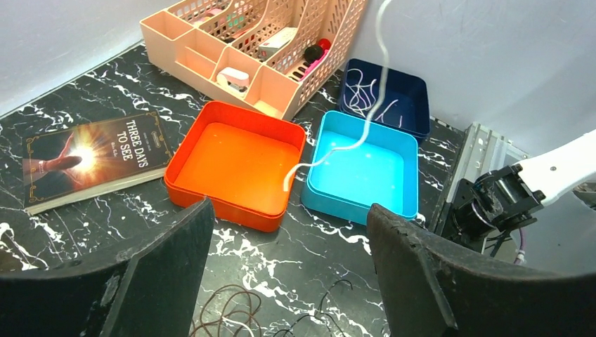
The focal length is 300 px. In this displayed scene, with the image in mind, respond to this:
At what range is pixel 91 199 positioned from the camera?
1.489 feet

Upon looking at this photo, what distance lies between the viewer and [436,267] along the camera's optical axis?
7.9 cm

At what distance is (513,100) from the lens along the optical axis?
639 millimetres

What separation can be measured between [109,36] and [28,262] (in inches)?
18.00

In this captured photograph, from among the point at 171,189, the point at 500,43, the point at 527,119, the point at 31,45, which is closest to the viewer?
the point at 171,189

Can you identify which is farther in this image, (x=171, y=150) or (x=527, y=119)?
(x=527, y=119)

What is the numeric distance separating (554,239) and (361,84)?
1.610 ft

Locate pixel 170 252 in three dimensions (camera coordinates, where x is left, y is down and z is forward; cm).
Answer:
(4.0, 2.7, 9.9)

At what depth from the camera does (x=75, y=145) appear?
487 mm

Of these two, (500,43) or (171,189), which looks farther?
(500,43)

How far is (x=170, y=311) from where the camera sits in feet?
0.33

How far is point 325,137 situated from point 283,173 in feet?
0.41

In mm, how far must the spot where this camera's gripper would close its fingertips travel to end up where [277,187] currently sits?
370

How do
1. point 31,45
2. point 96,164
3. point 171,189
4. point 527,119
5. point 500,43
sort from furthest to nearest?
point 527,119
point 500,43
point 31,45
point 96,164
point 171,189

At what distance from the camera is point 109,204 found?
0.45 meters

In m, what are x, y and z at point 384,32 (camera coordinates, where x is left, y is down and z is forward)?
(-0.203, -0.308, 0.671)

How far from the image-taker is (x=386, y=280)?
118 mm

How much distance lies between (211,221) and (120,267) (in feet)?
0.25

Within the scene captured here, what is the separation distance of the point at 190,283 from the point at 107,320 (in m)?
0.05

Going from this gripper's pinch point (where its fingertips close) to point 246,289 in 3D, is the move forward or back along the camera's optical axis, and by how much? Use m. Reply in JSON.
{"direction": "forward", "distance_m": 0.271}

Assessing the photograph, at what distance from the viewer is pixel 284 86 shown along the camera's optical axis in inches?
22.45

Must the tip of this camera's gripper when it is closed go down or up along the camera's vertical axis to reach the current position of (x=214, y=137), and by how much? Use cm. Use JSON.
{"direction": "up", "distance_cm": 8.0}

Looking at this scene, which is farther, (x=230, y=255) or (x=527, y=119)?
(x=527, y=119)

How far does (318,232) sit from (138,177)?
296mm

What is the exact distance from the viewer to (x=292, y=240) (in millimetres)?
476

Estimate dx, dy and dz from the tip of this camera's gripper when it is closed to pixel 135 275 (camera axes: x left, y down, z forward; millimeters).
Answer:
(38, 9, -72)

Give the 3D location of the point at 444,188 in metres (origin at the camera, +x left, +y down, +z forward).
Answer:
(-0.300, 0.034, 0.597)
